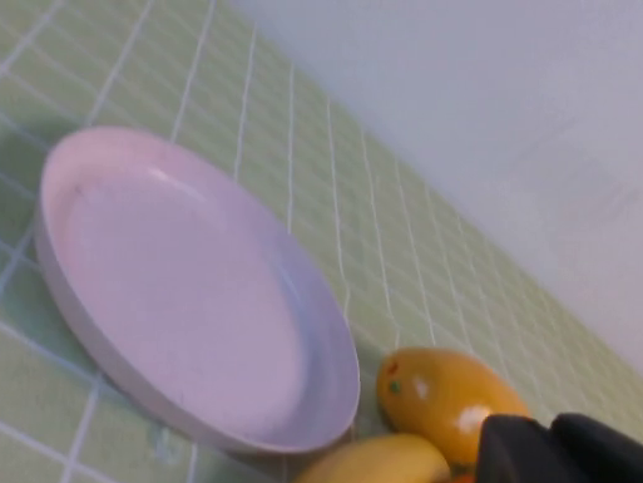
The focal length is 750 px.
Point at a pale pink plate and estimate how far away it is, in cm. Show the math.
Location: (179, 282)
Endpoints: (50, 156), (334, 439)
Size in pixels = sqrt((334 - 50)^2 + (439 - 156)^2) = 401 px
True size: about 17.5 cm
Distance from the camera = focal length * true size / size in pixels = 750 * 17.5 / 401 = 32.7 cm
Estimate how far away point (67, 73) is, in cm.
41.4
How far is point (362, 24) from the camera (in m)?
0.699
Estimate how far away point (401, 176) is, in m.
0.747
